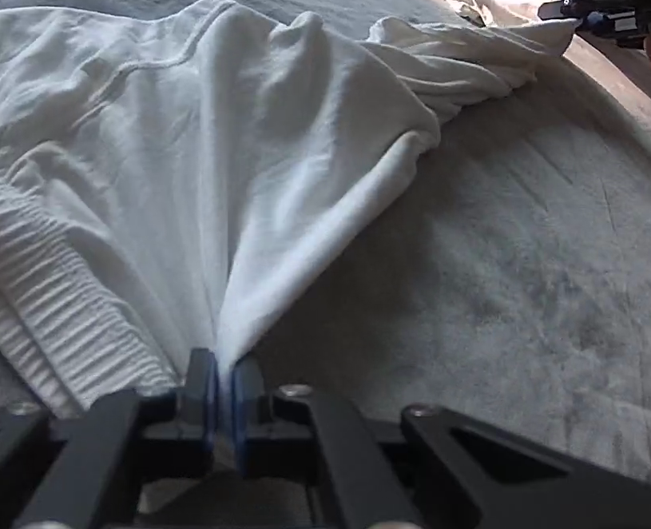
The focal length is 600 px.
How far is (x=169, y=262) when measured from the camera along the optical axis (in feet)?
0.60

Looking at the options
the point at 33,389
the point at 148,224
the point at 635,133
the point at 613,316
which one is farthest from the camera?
the point at 635,133

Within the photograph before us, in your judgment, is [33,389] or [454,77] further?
[454,77]

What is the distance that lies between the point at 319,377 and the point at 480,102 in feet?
0.87

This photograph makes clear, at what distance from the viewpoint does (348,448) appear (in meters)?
0.09

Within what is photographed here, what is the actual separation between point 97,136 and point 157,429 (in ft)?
0.45

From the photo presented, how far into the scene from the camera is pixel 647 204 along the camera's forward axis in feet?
1.31

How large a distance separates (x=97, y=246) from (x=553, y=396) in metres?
0.18

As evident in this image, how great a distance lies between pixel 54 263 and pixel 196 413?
80 mm

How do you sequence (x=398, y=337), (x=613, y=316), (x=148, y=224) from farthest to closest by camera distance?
(x=613, y=316) > (x=398, y=337) > (x=148, y=224)

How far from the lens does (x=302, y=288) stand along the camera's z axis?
185 mm

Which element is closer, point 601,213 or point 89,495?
point 89,495

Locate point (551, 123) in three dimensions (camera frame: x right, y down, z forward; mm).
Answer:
(172, -101, 416)

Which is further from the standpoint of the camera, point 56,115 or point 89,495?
point 56,115

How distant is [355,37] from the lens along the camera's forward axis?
38.1 centimetres

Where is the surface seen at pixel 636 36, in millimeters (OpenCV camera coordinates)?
(262, -176, 416)

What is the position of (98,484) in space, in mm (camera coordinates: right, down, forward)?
(-29, 30, 71)

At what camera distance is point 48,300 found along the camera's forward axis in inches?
6.06

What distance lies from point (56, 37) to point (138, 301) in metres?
0.13

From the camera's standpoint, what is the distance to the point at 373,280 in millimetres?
230

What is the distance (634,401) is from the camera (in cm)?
25.1

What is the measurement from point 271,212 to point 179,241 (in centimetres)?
3.4

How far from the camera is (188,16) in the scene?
0.871 feet
